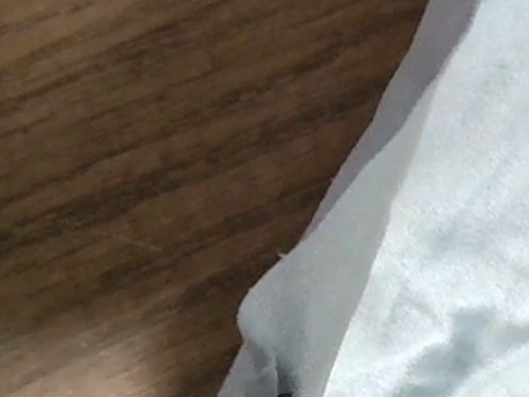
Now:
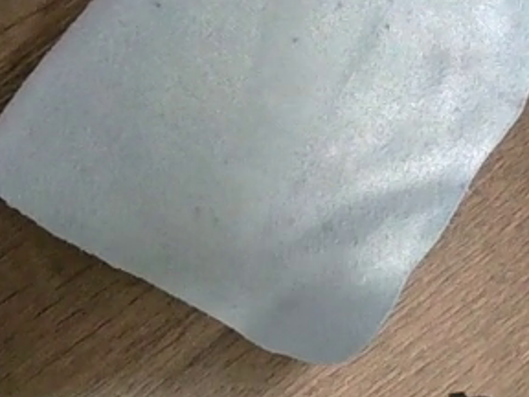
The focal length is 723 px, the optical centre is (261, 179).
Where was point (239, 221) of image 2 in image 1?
out of view
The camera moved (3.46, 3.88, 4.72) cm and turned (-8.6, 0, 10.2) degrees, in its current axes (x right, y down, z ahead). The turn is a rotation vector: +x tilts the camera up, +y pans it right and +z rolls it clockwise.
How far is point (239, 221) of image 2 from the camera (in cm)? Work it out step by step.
Same point in image 1: out of view, so can't triangulate
Estimated depth ≈ 10.8 cm
